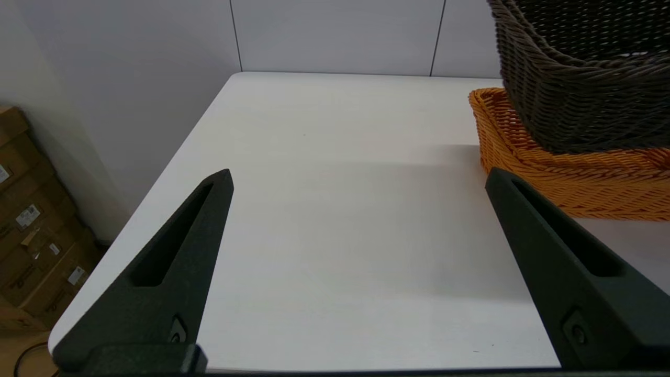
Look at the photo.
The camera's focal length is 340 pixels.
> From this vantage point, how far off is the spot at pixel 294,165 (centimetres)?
About 46.4 cm
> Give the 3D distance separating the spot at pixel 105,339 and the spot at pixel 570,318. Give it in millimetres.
About 99 mm
